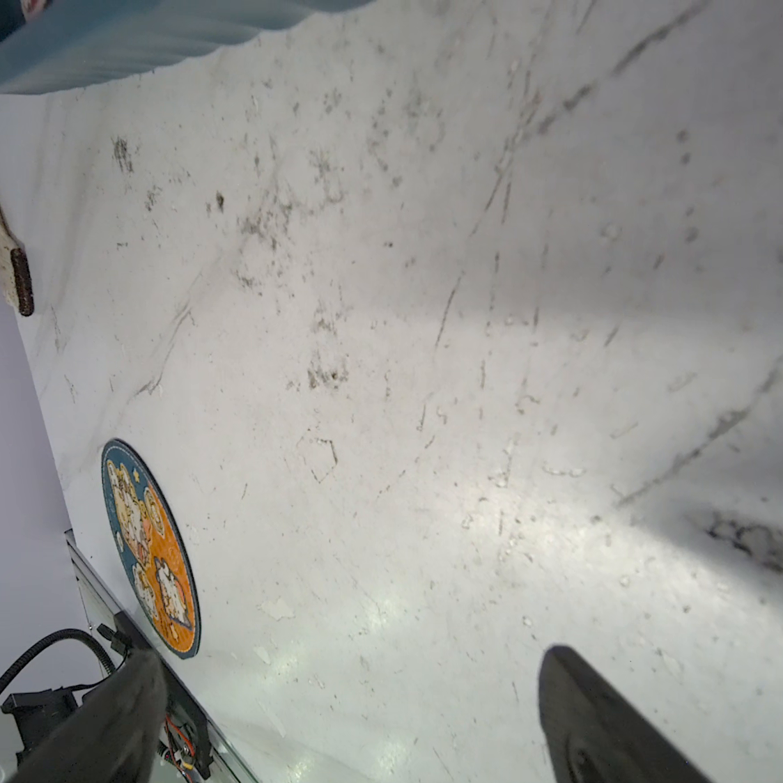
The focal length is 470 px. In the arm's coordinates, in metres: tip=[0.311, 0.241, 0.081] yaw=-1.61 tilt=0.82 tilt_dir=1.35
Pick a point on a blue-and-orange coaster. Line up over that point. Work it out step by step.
Blue-and-orange coaster: pixel (148, 541)
Going straight down, the gripper lands at: (513, 542)
Error right in the image ≈ -0.303 m
Error up in the image ≈ -0.143 m
Image right, in the arm's axes = (cos(yaw), sin(yaw)) = (cos(-1.61), sin(-1.61)) = (-0.039, -0.999)
Image up, in the arm's axes = (-sin(yaw), cos(yaw)) = (0.999, -0.039)
Move = error right × image right + error up × image up = -0.303 × (-0.039, -0.999) + (-0.143) × (0.999, -0.039) = (-0.131, 0.308) m
Goal = tip + move = (0.311, 0.241) + (-0.131, 0.308) = (0.180, 0.549) m
Distance to move = √((-0.131)² + 0.308²) = 0.335 m
Lined up before moving (within 0.02 m)? 0.335 ≥ 0.02, so no
